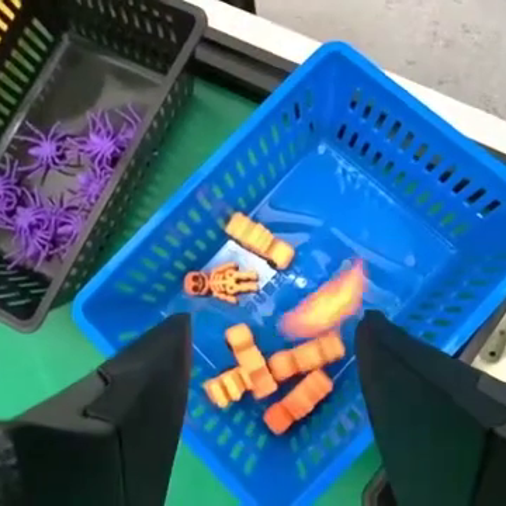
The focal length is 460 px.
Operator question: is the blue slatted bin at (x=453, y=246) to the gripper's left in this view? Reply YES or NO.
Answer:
NO
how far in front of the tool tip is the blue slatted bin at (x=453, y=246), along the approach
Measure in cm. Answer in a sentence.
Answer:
Counting only the direction the gripper points, the blue slatted bin at (x=453, y=246) is ahead of the jaw tips by 10.6 cm.
